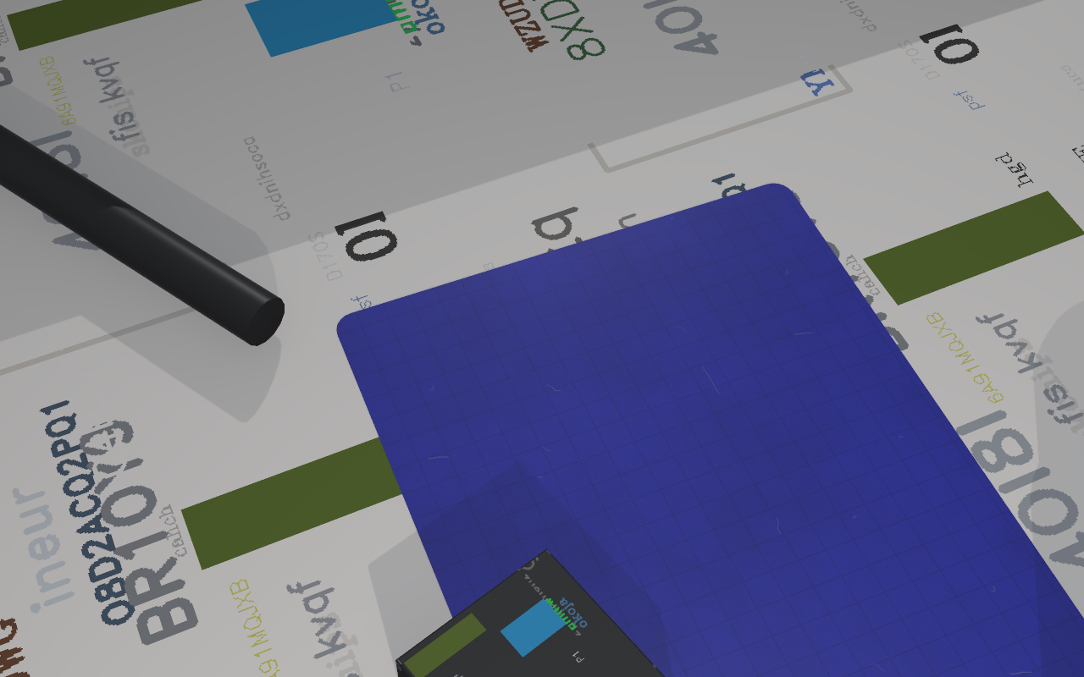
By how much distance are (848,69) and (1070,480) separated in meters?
0.26

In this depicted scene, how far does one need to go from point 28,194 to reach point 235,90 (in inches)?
4.89

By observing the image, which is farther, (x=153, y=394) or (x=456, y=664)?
(x=153, y=394)

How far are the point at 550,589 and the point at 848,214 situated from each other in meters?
0.27

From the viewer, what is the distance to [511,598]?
55.4cm

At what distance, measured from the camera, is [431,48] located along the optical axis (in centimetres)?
77.4

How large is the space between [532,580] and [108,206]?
0.907 feet

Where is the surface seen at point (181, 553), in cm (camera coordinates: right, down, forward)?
(-14.9, 8.9, 59.4)

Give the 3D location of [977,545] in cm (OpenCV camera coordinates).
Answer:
(18.2, 8.6, 60.1)

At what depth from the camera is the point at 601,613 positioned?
55.1cm

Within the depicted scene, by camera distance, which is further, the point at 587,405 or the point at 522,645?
the point at 587,405

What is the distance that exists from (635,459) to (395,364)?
11.7 centimetres

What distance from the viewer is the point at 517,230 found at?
0.70 m

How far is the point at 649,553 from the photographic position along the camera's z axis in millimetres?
597

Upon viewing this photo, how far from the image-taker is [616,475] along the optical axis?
0.62 meters

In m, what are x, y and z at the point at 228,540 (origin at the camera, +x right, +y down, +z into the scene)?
(-0.130, 0.084, 0.598)

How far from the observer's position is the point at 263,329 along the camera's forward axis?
65.0cm

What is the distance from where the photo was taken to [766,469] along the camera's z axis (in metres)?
0.62

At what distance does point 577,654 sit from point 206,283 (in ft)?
0.80

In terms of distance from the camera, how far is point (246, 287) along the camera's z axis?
0.65 meters
